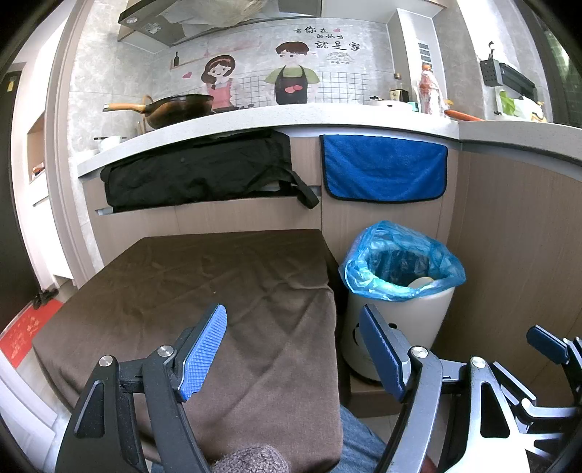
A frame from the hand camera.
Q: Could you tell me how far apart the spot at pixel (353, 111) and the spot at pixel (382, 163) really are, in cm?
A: Approximately 15.0 cm
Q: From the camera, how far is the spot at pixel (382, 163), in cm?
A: Approximately 50.7 cm
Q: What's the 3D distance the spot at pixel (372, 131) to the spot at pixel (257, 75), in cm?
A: Approximately 79.2 cm
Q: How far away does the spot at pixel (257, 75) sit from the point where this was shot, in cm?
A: Approximately 88.6 cm
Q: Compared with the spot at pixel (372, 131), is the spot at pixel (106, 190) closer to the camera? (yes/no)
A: No
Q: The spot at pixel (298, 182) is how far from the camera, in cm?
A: Approximately 52.7 cm
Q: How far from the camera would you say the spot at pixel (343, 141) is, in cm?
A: Approximately 49.9 cm
